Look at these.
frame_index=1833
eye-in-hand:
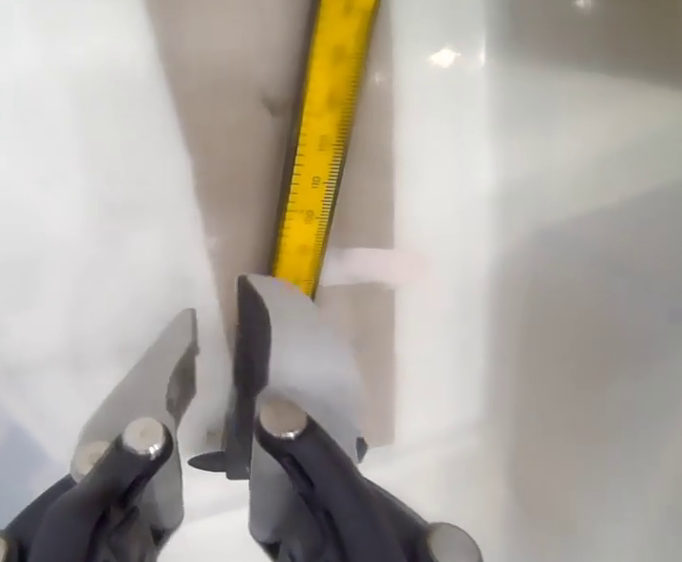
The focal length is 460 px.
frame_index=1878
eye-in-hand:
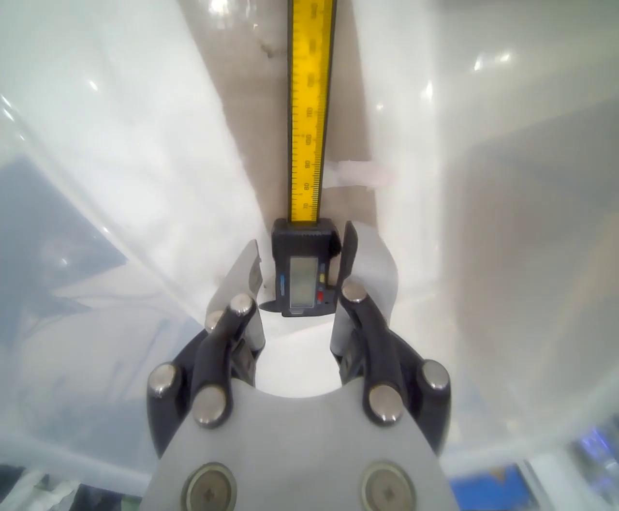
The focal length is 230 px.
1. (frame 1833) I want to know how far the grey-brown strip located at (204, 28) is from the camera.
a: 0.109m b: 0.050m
a
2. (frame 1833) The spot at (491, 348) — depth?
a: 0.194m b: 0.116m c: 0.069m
a
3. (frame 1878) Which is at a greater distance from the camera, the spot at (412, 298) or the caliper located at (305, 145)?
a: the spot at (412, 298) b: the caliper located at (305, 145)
a
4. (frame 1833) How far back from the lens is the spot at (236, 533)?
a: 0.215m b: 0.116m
a
